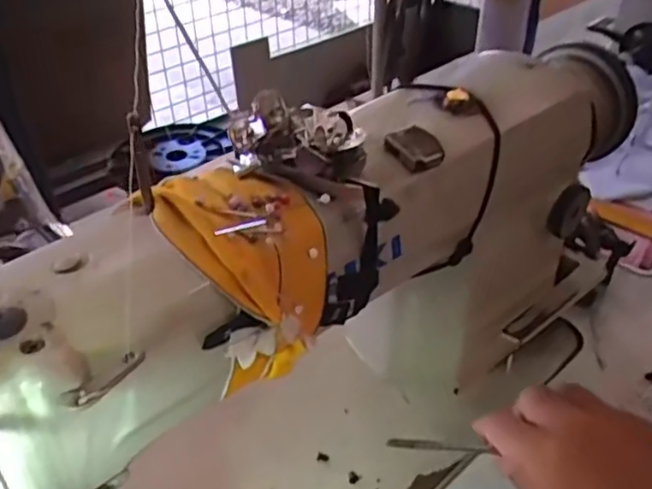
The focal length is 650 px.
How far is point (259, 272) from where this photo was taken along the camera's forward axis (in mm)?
268

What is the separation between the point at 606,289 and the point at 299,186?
0.367 m

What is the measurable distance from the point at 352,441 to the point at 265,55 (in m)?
1.778

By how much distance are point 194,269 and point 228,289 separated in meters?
0.016

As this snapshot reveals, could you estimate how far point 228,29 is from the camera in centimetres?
195.8

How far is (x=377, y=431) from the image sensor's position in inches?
17.87

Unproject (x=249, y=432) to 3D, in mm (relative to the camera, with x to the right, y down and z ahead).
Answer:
(-54, 133, 460)

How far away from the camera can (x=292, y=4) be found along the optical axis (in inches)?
81.21

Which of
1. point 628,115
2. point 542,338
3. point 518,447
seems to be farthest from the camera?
point 542,338

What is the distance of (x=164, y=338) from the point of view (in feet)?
0.811

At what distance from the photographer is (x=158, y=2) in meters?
1.760

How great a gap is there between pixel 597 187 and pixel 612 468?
1.334 feet

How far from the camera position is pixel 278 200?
11.50 inches

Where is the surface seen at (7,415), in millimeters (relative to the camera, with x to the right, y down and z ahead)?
(-107, 57, 218)

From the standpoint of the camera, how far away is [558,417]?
14.36 inches

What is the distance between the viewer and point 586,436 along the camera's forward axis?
0.343 meters

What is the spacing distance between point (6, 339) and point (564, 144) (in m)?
0.347

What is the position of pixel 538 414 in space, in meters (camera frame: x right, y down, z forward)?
(0.123, 0.098, 0.377)

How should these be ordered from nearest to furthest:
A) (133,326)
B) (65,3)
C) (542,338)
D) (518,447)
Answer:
(133,326)
(518,447)
(542,338)
(65,3)

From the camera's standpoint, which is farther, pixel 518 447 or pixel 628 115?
pixel 628 115

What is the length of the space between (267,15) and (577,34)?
133.0 cm

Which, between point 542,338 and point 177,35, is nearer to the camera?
point 542,338
